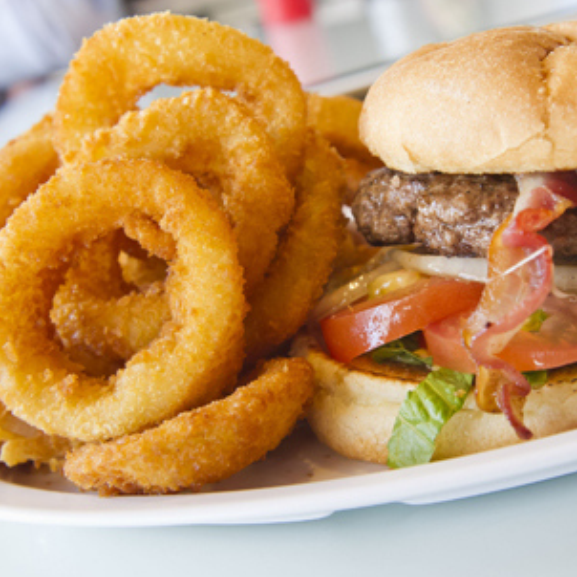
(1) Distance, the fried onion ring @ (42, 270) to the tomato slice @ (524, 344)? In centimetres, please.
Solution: Around 12.3 cm
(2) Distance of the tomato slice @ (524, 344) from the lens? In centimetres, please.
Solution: Around 28.2 cm
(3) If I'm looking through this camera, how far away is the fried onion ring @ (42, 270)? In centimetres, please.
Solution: Around 29.7 cm
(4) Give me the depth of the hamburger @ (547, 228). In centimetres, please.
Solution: Around 29.0 cm
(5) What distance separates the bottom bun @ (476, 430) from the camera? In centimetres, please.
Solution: Around 28.3 cm
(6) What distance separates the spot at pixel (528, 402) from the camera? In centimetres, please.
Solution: Around 27.9 cm
